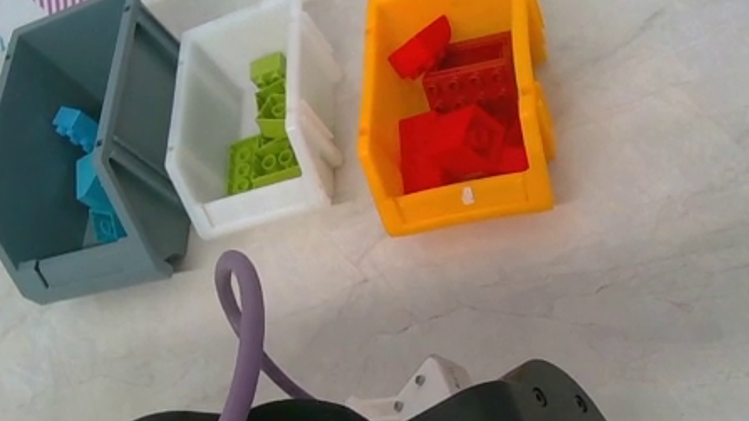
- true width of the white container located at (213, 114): 0.142 m
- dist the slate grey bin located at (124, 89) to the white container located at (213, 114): 0.076 m
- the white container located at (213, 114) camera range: 0.579 m
